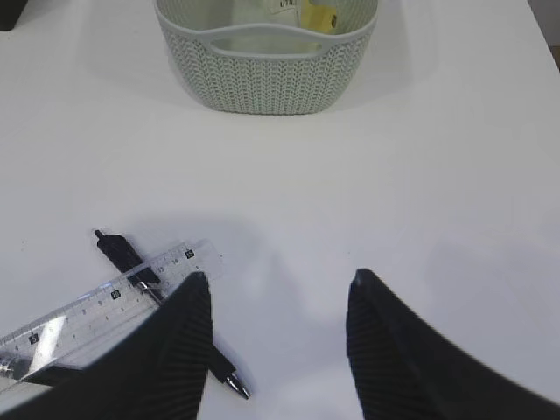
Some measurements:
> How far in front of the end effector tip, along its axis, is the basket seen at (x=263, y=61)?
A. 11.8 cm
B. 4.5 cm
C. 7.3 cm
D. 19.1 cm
D
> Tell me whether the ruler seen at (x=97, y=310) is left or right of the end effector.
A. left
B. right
A
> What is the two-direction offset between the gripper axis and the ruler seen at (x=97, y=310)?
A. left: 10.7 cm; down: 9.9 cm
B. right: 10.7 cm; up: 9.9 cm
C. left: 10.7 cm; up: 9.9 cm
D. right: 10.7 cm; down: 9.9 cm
A
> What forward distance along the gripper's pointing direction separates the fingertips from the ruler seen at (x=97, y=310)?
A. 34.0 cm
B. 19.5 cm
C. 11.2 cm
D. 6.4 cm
C
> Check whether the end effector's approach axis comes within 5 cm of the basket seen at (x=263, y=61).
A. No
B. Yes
B
